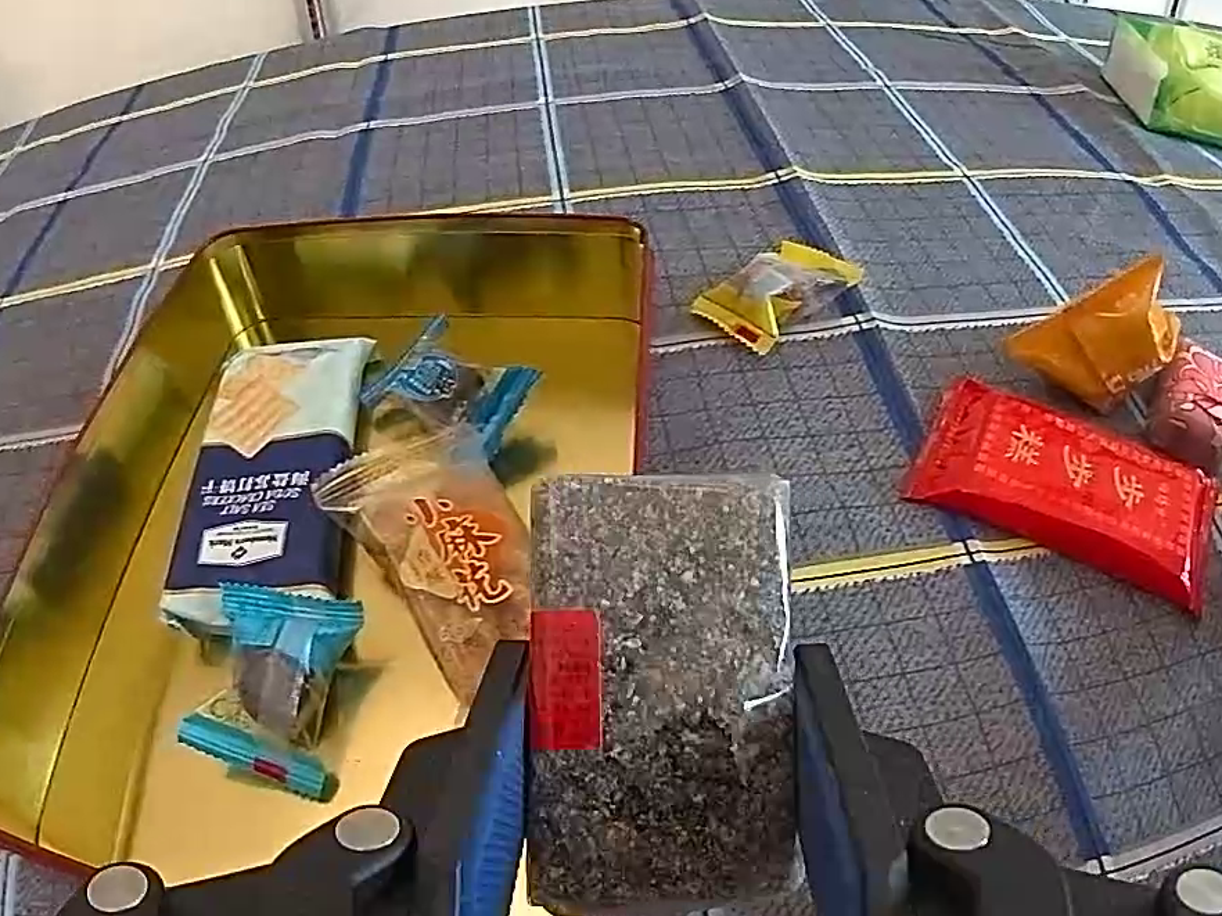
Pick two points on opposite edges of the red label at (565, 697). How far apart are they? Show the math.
True size ≈ 1.9 cm
Edges: (565, 609), (565, 750)
Size in the image = 750 − 609 = 141 px
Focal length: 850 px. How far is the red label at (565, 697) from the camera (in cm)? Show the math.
Depth = focal length × true size ÷ size in the image = 850 × 1.9 ÷ 141 = 11.5 cm
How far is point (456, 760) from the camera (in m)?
0.089
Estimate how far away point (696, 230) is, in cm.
37.1
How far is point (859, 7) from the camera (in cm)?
58.1
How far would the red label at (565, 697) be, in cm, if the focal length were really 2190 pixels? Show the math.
Depth = focal length × true size ÷ size in the image = 2190 × 1.9 ÷ 141 = 29.5 cm
